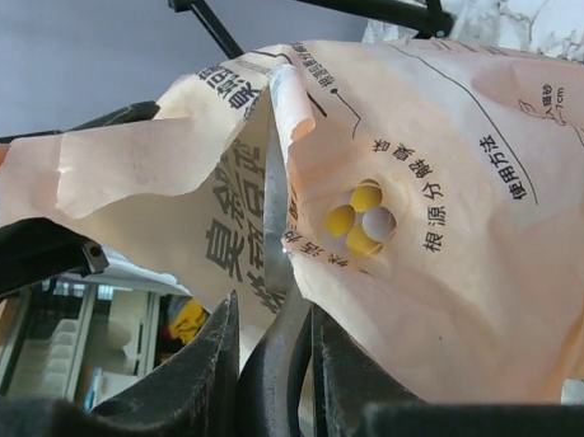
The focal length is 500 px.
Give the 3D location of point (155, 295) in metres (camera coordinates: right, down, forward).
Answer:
(-0.737, 0.419, 2.699)

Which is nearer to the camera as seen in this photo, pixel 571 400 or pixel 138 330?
pixel 571 400

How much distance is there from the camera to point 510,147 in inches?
5.51

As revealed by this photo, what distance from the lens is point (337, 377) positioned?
8.7 cm

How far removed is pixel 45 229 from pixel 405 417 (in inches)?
9.28

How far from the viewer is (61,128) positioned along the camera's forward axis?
688mm

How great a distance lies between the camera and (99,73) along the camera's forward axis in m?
0.65

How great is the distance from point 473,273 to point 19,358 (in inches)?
105.34

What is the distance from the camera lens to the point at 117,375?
2263 mm

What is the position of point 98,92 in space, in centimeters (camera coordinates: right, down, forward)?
(-25.4, -16.6, 66.7)

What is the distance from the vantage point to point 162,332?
2584mm

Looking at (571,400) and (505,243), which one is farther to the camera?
(571,400)

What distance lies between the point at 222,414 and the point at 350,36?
2.013ft

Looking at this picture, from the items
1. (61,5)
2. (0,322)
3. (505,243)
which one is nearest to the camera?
(505,243)

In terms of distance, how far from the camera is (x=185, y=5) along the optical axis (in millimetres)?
393

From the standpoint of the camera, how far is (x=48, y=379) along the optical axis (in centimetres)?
224.4

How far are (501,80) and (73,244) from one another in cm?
21.3
